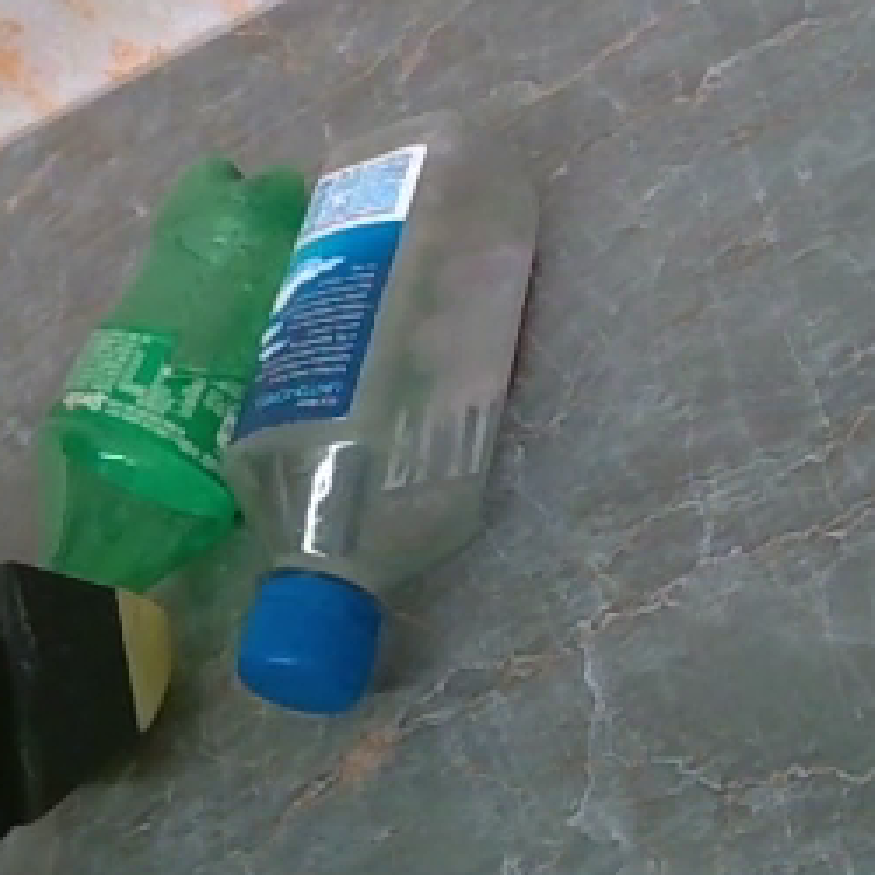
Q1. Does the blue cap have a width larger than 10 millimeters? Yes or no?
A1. yes

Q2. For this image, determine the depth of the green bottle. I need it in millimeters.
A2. approx. 360 millimeters

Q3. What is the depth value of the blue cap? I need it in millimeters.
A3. approx. 301 millimeters

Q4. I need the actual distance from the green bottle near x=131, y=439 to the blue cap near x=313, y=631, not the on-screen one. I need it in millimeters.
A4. approx. 84 millimeters

